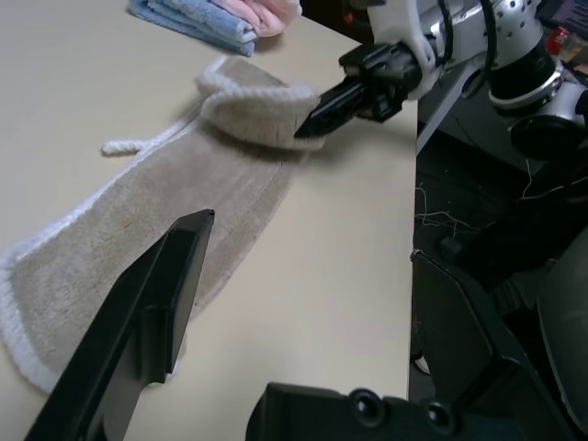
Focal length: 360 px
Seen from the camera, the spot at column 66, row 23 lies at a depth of 16 inches.
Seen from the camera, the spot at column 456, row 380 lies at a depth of 4 inches.
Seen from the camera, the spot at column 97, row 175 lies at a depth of 11 inches.
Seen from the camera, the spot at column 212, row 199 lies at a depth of 11 inches.
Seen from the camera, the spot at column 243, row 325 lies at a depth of 9 inches.
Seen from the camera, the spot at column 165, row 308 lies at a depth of 3 inches.
